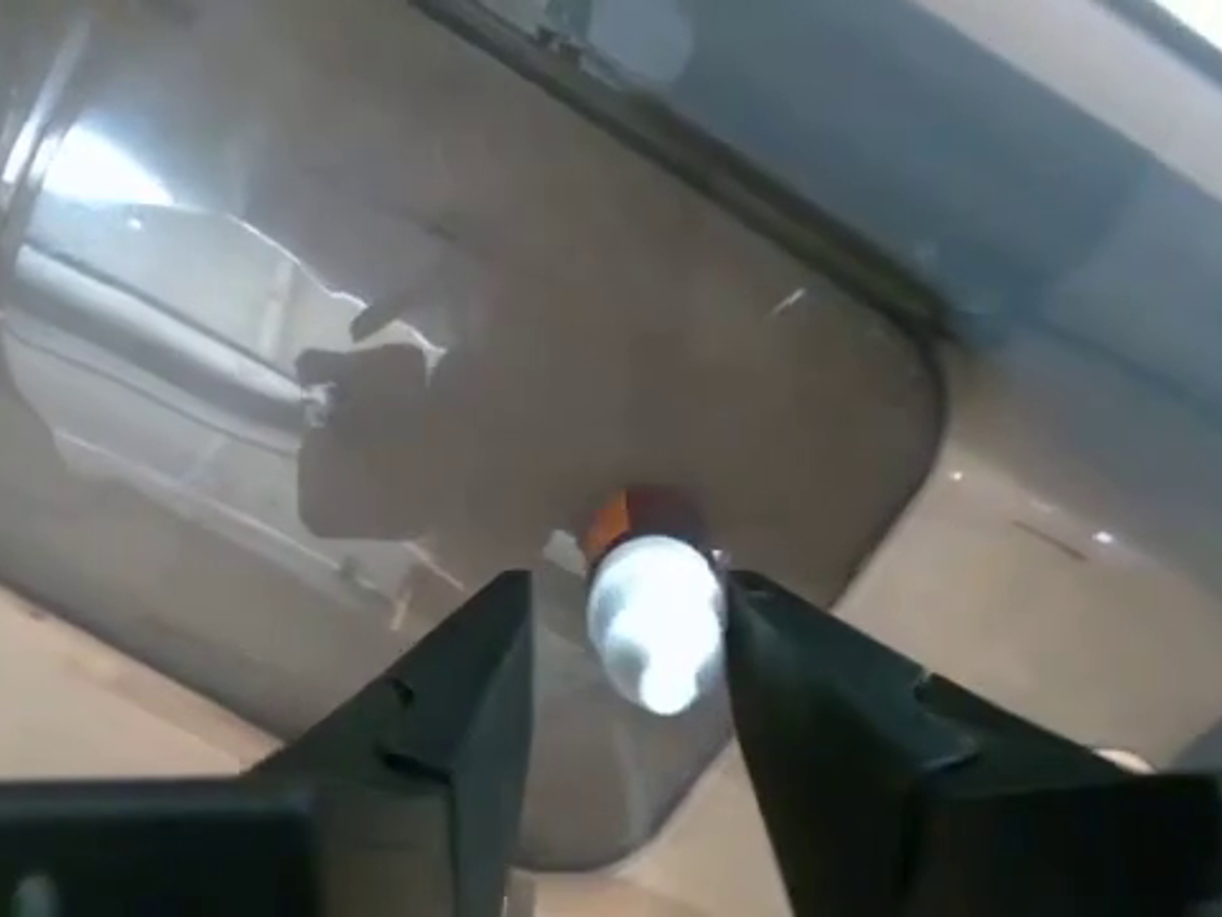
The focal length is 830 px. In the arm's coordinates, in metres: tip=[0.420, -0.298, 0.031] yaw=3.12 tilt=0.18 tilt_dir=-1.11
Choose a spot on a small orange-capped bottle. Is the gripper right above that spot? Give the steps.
Small orange-capped bottle: pixel (653, 612)
Where the gripper would land: (637, 604)
Gap right in the picture ≈ 0.002 m
Gap up in the picture ≈ 0.002 m
Picture right, in the arm's axes = (cos(yaw), sin(yaw)) = (cos(3.12), sin(3.12)) = (-1.000, 0.022)
Picture up, in the arm's axes = (-sin(yaw), cos(yaw)) = (-0.022, -1.000)
Move = gap right · picture right + gap up · picture up = 0.002 · (-1.000, 0.022) + 0.002 · (-0.022, -1.000) = (-0.002, -0.002) m
Goal = tip + move = (0.420, -0.298) + (-0.002, -0.002) = (0.418, -0.300) m
Length of the move = √((-0.002)² + (-0.002)²) = 0.003 m
Lined up (within 0.02 m)? 0.003 < 0.02, so yes
